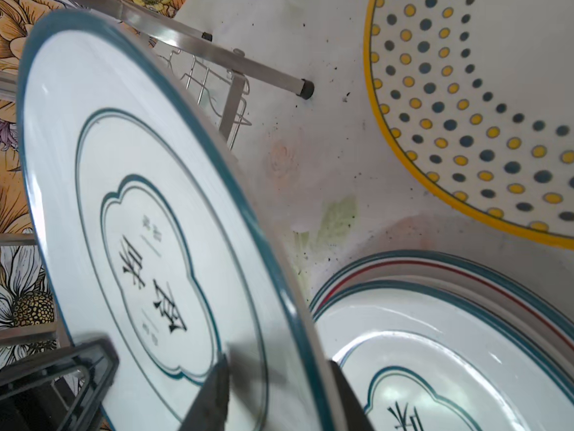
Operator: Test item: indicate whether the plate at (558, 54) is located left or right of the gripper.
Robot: right
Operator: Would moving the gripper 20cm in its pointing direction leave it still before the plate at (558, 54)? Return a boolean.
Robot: false
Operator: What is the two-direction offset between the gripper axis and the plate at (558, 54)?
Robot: right: 13.8cm; up: 7.0cm
